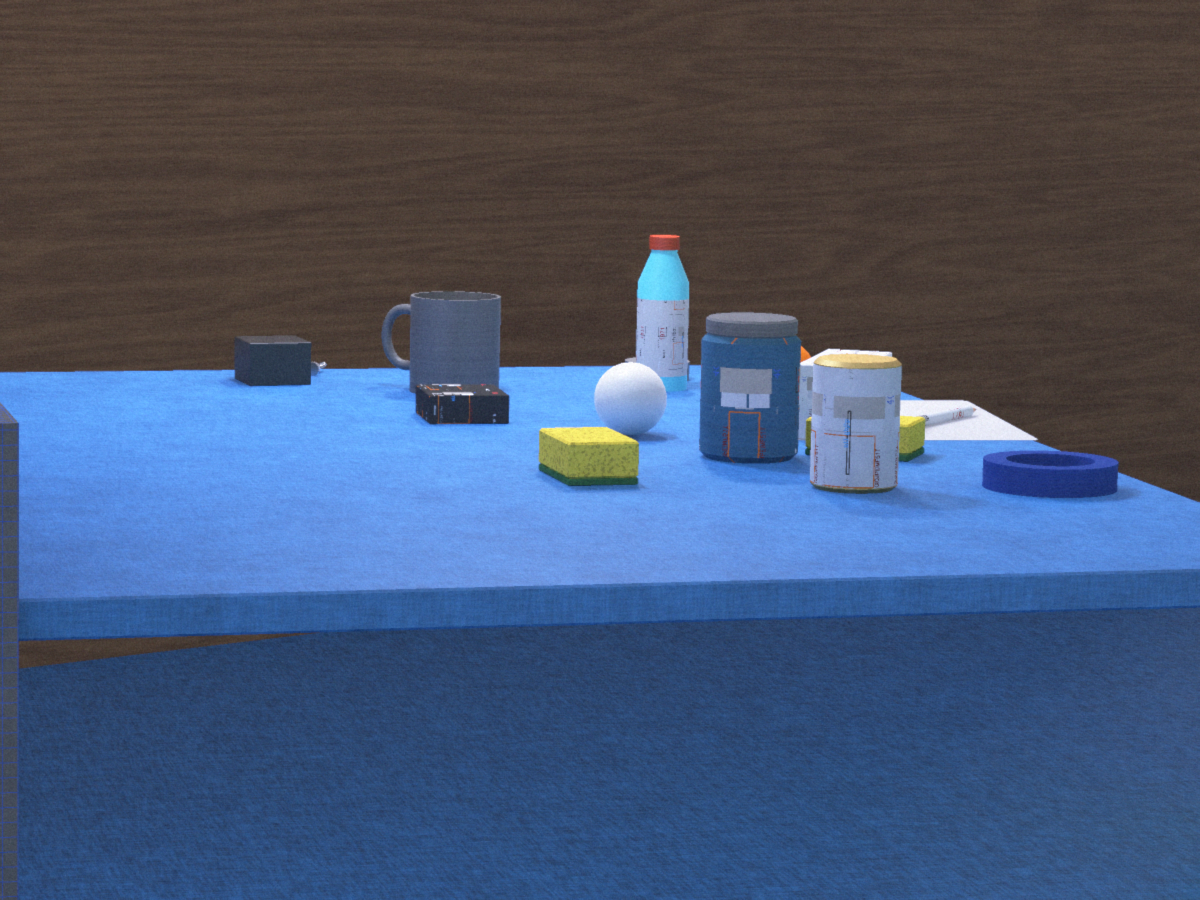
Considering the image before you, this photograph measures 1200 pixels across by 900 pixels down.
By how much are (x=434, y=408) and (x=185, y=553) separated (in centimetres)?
76.5

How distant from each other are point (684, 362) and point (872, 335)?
4052mm

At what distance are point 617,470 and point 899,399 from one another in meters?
0.243

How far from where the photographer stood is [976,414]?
375.5cm

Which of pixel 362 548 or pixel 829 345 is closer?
pixel 362 548

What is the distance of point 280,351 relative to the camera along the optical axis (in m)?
3.860

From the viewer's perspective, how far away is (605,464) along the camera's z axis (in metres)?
3.239

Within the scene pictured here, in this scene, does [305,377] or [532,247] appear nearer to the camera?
[305,377]

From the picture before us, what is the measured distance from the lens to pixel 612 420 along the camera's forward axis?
353.1 cm

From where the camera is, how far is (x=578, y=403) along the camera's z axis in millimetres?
3777

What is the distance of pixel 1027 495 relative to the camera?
323.2 cm

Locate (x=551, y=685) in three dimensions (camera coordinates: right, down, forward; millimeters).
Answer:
(-84, 408, 6700)

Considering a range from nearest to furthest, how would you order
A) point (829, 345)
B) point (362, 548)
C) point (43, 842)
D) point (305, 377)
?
point (362, 548) → point (305, 377) → point (43, 842) → point (829, 345)

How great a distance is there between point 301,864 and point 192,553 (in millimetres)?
2606

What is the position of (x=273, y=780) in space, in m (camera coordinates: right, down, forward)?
(-0.500, 0.506, 5.929)

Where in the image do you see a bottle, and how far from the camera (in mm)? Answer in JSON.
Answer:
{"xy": [664, 314], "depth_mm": 3873}

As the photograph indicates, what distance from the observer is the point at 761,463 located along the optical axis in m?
3.391

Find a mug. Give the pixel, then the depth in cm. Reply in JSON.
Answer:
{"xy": [449, 338], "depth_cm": 379.6}

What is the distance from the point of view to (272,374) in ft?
12.665
